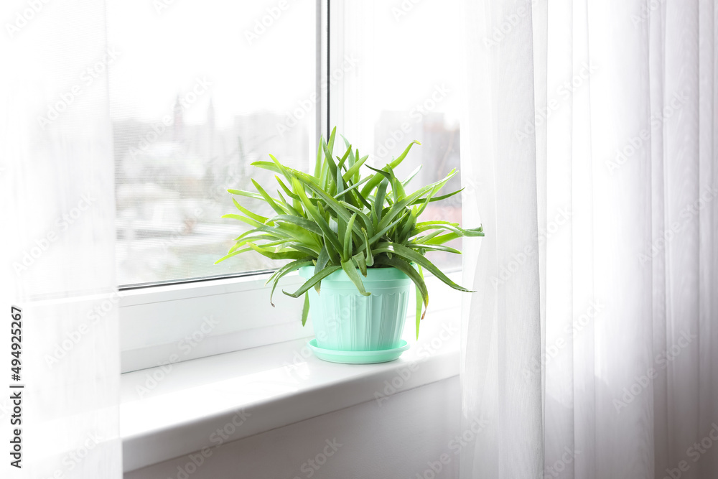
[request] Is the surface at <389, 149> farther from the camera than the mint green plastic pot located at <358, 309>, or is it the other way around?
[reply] the surface at <389, 149>
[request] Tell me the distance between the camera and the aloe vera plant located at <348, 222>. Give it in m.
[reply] around 1.17 m
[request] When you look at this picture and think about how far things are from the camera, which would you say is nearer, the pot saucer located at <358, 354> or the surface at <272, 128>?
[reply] the pot saucer located at <358, 354>
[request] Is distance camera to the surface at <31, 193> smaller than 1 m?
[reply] yes
